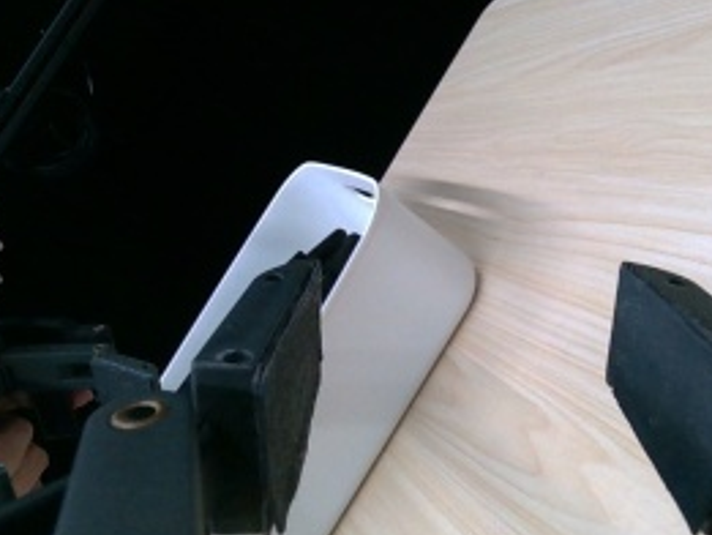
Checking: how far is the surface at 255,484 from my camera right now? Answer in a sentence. Looking through the camera, the surface at 255,484 is about 0.076 metres away.
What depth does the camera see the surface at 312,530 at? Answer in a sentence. The estimated depth of the surface at 312,530 from the camera is 0.364 metres.
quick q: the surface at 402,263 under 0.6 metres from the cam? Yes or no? yes
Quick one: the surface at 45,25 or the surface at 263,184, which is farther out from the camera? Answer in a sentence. Between the surface at 263,184 and the surface at 45,25, the more distant from the lens is the surface at 263,184.
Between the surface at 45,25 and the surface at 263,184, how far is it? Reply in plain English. Straight-line distance, the surface at 263,184 to the surface at 45,25: 0.425 metres.
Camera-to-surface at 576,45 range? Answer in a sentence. The estimated depth of the surface at 576,45 from the camera is 0.429 metres.
